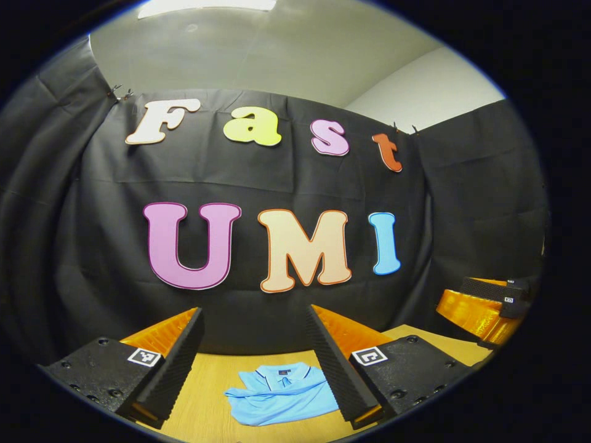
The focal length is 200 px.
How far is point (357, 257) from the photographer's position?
2.300 ft

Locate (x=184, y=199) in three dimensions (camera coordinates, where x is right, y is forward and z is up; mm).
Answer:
(-354, 556, 82)

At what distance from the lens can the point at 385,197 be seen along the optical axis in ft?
2.669

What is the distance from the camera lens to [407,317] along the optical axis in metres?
0.756

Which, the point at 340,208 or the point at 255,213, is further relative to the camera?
the point at 340,208

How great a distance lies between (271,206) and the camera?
2.116 ft

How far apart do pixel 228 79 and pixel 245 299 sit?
7.637ft

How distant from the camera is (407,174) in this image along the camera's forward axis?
91.2cm

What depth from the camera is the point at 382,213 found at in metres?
0.778

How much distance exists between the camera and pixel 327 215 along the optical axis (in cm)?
69.3

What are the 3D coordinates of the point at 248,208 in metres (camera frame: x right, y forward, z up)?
(-0.151, 0.618, 0.049)

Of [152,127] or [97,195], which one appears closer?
[97,195]

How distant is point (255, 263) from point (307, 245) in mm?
181

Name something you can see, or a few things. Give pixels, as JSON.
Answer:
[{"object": "blue shirt", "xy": [281, 394]}, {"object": "wooden table", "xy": [208, 382]}]

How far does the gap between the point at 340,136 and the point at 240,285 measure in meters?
0.843

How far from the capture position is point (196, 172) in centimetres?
58.7

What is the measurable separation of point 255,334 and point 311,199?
0.566 metres

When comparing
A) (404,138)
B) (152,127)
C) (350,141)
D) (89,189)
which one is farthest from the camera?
(404,138)
